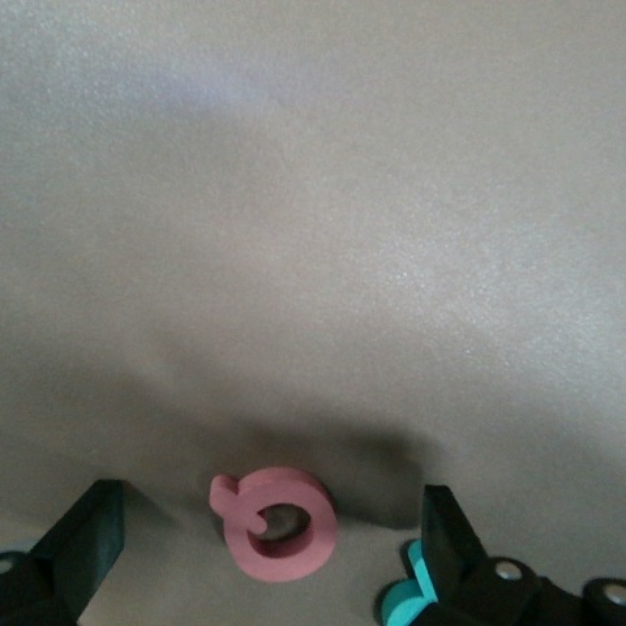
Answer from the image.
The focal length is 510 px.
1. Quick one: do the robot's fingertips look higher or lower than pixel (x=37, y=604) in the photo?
higher
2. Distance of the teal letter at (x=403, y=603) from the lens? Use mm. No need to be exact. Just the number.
150
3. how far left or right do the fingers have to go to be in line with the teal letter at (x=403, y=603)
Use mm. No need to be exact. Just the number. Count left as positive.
-39
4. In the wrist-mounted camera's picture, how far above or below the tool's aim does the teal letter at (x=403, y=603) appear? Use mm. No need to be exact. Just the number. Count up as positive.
-21
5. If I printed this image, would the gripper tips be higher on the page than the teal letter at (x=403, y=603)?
yes
